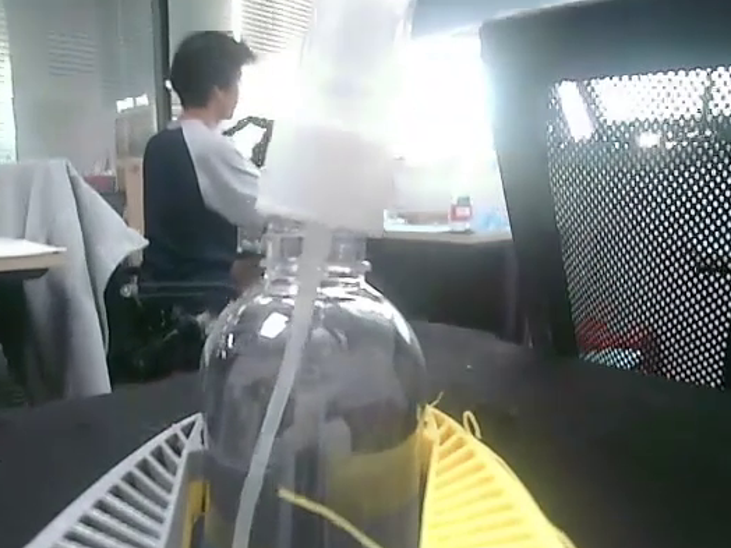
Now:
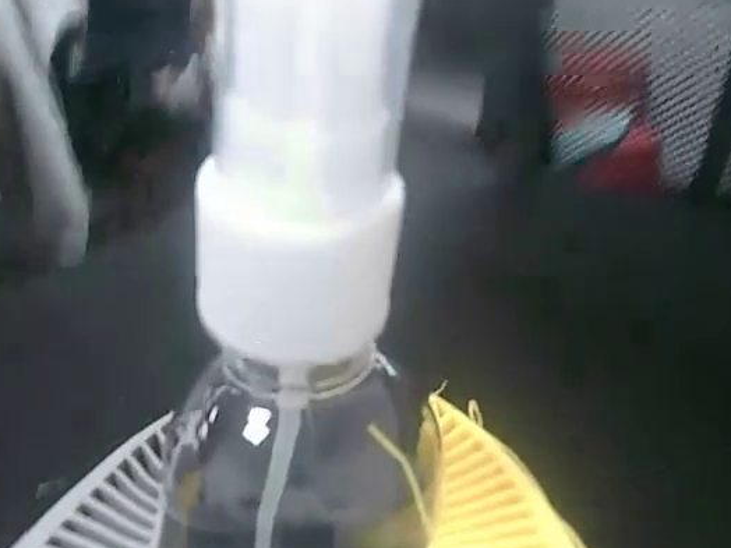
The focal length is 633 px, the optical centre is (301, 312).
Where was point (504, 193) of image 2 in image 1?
[536, 370]
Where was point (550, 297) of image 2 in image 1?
[590, 448]
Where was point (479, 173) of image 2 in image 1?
[510, 356]
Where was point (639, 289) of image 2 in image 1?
[680, 449]
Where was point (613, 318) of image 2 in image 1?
[656, 469]
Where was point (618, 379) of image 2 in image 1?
[669, 517]
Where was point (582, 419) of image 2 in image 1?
[635, 545]
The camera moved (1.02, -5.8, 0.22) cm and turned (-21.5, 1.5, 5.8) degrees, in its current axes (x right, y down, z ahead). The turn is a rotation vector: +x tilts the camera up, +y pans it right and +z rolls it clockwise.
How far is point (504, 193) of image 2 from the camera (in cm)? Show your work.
Match in image 1: (536, 370)
Lens distortion: small
With the camera's turn undone = (536, 370) rotated by (21.5, -1.5, -5.8) degrees = (520, 104)
Disparity in y = 104 - 193 = -89 px
Pixels from centre = 104 - 312 = -208 px
Depth = (focal length * move down - pixels from centre * move ahead) / disparity = (633 * (-5.8) - (-208) * 0.22) / (-89) = (-3671.4 - (-45.76)) / (-89) = -3625.64 / (-89) = 40.7 cm
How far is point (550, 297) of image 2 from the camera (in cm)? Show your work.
Match in image 1: (590, 448)
Lens distortion: small
With the camera's turn undone = (590, 448) rotated by (21.5, -1.5, -5.8) degrees = (570, 179)
Disparity in y = 179 - 297 = -118 px
Pixels from centre = 179 - 312 = -133 px
Depth = (focal length * move down - pixels from centre * move ahead) / disparity = (633 * (-5.8) - (-133) * 0.22) / (-118) = (-3671.4 - (-29.26)) / (-118) = -3642.14 / (-118) = 30.9 cm
